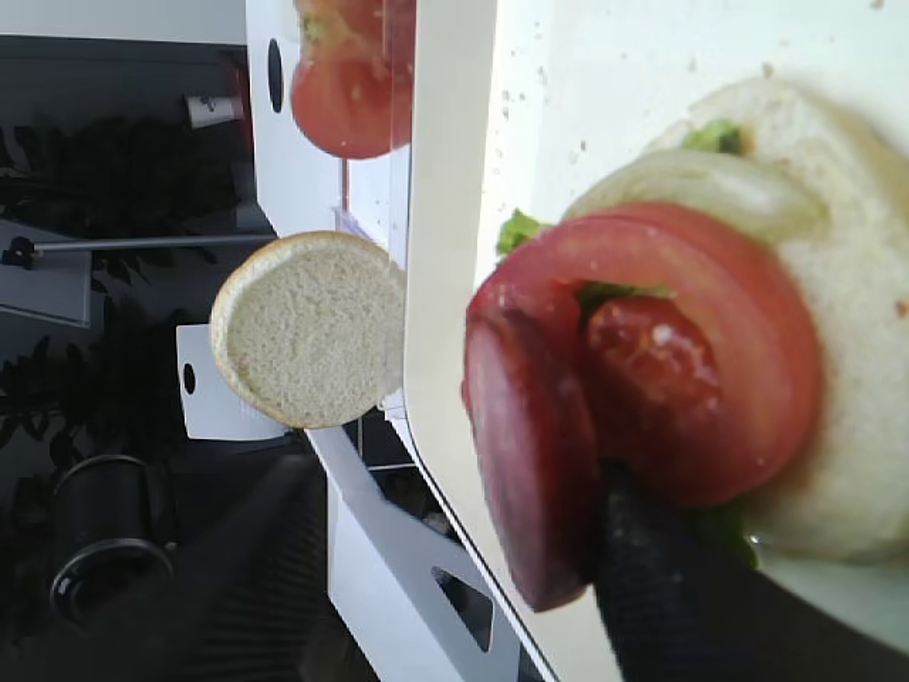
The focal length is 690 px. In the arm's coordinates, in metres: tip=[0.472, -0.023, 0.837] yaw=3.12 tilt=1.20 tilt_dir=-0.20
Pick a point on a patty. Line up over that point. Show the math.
Patty: pixel (529, 455)
Where the gripper would land: (744, 458)
Error right in the image ≈ 0.012 m (as if seen from straight overhead; perspective puts the point's pixel left of the landing spot)
Error up in the image ≈ 0.013 m
Image right, in the arm's axes = (cos(yaw), sin(yaw)) = (cos(3.12), sin(3.12)) = (-1.000, 0.022)
Image up, in the arm's axes = (-sin(yaw), cos(yaw)) = (-0.022, -1.000)
Move = error right × image right + error up × image up = 0.012 × (-1.000, 0.022) + 0.013 × (-0.022, -1.000) = (-0.012, -0.013) m
New position = tip + move = (0.472, -0.023) + (-0.012, -0.013) = (0.460, -0.036) m
Distance to move = √((-0.012)² + (-0.013)²) = 0.018 m
Lined up to begin with (within 0.02 m)? 0.018 < 0.02, so yes
